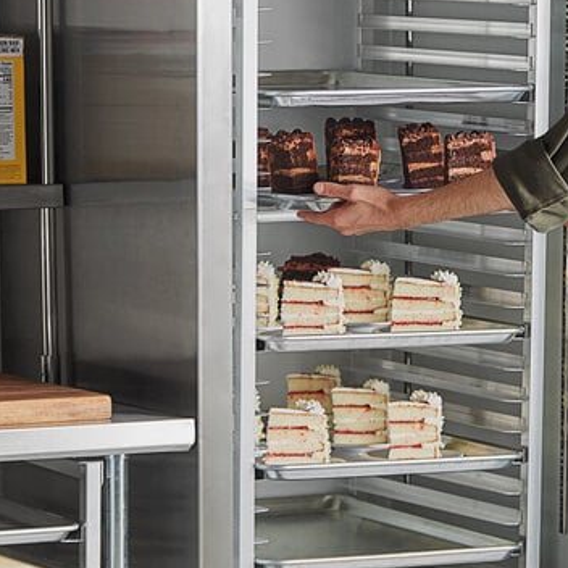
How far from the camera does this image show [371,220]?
19.8ft

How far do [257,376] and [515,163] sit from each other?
1.92 m

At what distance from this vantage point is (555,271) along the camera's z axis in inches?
261

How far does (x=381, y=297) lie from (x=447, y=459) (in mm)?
389

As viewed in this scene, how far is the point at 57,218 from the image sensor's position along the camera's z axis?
6994 mm

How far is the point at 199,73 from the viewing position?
5890mm

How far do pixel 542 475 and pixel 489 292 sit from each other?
1.42 ft

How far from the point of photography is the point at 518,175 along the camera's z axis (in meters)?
5.60

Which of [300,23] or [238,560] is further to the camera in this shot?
[300,23]

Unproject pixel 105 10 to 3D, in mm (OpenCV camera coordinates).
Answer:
(-353, -542, 6516)

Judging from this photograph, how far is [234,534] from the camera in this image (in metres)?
6.11

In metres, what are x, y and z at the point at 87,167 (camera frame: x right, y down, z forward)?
(-0.40, -0.24, 6.69)

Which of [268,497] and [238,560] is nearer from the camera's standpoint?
[238,560]

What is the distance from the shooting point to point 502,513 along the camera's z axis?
6751mm

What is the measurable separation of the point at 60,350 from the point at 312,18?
97 centimetres

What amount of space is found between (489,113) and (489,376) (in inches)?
23.4

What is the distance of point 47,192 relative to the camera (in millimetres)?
6736

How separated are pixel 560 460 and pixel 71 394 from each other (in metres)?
1.11

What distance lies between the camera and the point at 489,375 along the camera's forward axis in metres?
7.13

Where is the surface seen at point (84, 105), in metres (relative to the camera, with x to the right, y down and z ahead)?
(-0.41, -0.36, 6.71)
